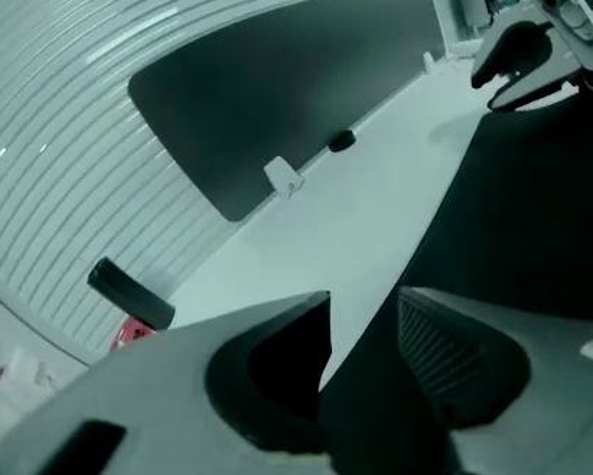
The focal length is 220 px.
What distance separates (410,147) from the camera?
257mm

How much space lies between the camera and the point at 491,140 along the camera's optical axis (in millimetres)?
173

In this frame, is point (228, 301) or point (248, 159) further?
point (248, 159)

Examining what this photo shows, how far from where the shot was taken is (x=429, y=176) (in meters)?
0.208

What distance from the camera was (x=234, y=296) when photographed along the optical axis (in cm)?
26.4

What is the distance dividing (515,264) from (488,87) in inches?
14.93

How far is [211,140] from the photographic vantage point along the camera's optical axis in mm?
269

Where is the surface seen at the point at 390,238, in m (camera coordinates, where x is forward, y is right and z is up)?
(0.193, 0.086, -0.004)

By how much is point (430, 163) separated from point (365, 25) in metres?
0.334

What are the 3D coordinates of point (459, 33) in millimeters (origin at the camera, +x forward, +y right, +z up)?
(480, 636, 836)

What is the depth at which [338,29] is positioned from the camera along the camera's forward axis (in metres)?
0.269

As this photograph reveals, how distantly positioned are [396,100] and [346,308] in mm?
449

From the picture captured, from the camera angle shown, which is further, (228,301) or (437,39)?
(437,39)

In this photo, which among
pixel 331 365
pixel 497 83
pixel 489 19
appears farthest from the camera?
pixel 489 19

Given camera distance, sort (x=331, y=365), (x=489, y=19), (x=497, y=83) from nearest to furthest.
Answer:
(x=331, y=365), (x=497, y=83), (x=489, y=19)

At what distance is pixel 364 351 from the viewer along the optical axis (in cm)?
14.4

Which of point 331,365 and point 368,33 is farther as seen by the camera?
point 368,33

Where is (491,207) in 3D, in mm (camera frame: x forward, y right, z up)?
(138, 163, 18)

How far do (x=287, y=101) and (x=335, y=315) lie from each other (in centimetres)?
29.2

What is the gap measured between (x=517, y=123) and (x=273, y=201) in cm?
37.4

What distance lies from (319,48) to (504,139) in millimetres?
314

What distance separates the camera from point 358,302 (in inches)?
6.88

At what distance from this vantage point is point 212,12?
21.4cm
